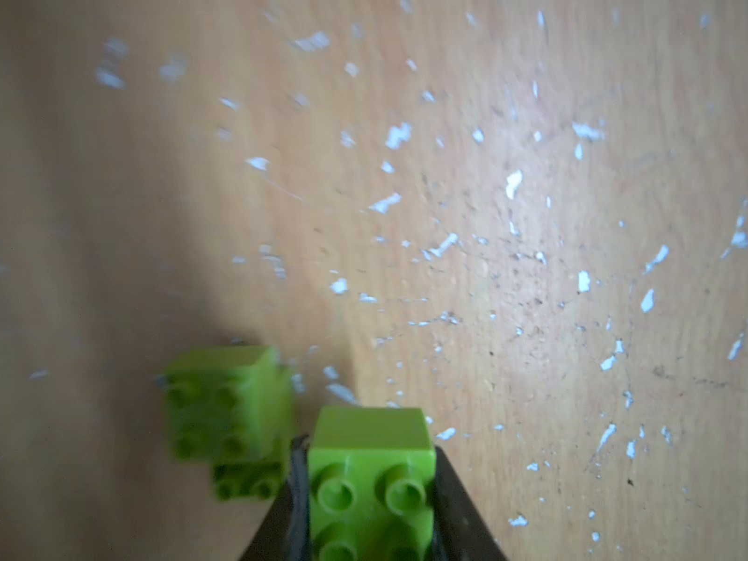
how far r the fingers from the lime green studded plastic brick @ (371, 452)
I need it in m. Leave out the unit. 0.027
